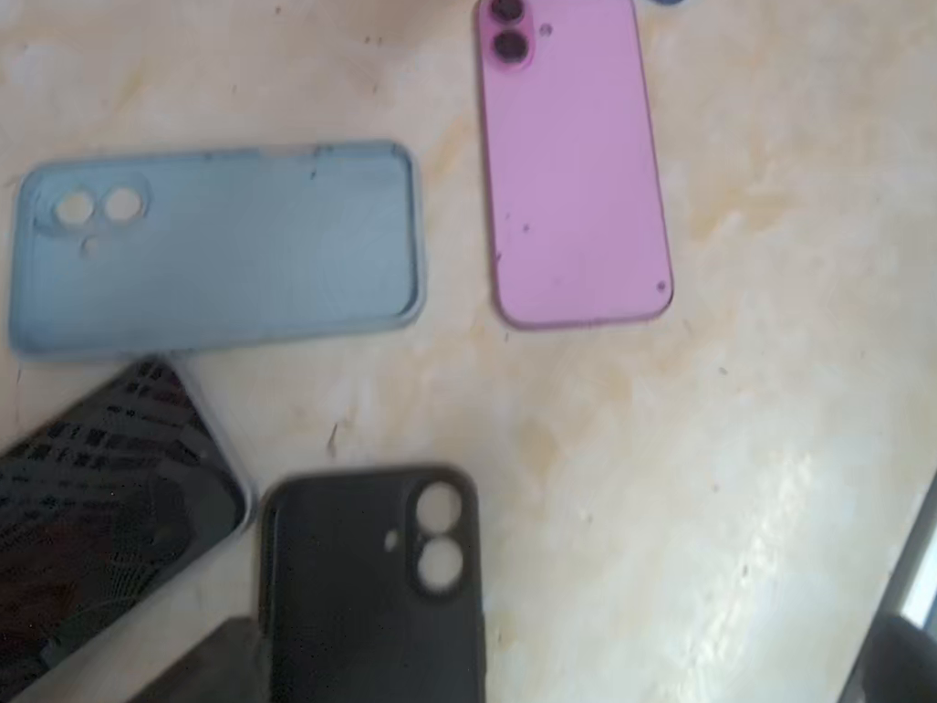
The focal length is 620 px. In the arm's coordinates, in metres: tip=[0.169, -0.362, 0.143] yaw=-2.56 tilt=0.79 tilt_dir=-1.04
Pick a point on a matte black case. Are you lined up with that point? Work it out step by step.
Matte black case: at (370, 666)
Spot straight below the gripper: (537, 584)
Error right in the image ≈ -0.056 m
Error up in the image ≈ -0.023 m
Image right, in the arm's axes = (cos(yaw), sin(yaw)) = (cos(-2.56), sin(-2.56)) = (-0.836, -0.549)
Image up, in the arm's axes = (-sin(yaw), cos(yaw)) = (0.549, -0.836)
Move = error right * image right + error up * image up = -0.056 * (-0.836, -0.549) + (-0.023) * (0.549, -0.836) = (0.034, 0.050) m
Target = tip + move = (0.169, -0.362) + (0.034, 0.050) = (0.203, -0.312) m
Length of the move = sqrt(0.034^2 + 0.050^2) = 0.060 m
Lined up (within 0.02 m)? 0.060 >= 0.02, so no
